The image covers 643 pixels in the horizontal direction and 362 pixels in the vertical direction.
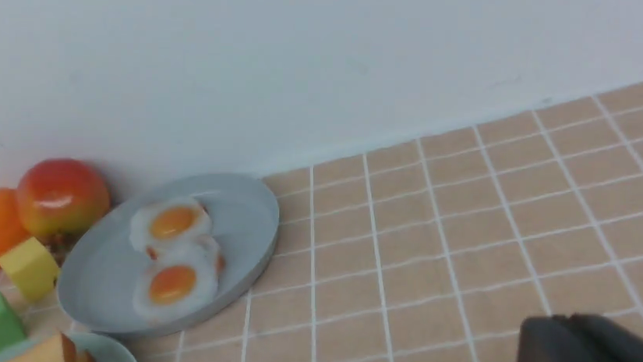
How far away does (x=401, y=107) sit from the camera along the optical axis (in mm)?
609

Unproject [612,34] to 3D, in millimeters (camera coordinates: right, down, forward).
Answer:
(227, -114, 572)

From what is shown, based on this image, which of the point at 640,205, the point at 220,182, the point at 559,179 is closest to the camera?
the point at 640,205

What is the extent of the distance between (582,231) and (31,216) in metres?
0.436

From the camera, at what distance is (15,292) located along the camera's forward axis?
0.598m

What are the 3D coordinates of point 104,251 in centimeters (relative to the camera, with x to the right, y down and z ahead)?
(-18.6, 6.0, 59.7)

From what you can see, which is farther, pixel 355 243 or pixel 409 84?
pixel 409 84

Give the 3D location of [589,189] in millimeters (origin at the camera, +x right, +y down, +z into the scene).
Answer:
(185, 6, 502)

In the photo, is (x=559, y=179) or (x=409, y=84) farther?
(x=409, y=84)

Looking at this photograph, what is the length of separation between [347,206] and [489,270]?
140 mm

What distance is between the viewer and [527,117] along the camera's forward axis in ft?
1.951

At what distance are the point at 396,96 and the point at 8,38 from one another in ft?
1.070

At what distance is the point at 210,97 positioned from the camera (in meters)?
0.606

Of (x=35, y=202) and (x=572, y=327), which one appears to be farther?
(x=35, y=202)

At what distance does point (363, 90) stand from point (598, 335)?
0.508m

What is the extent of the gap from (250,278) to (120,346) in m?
0.101

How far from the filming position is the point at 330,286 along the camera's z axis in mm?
494

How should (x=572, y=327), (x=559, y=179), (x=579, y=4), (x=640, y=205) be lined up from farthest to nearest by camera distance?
(x=579, y=4) > (x=559, y=179) > (x=640, y=205) > (x=572, y=327)

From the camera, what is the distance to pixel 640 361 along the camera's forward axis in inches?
3.74

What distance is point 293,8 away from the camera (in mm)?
562

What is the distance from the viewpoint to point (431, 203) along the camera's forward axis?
1.765ft

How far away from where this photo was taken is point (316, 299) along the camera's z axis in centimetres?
48.6

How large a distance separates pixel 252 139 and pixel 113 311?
0.194 meters
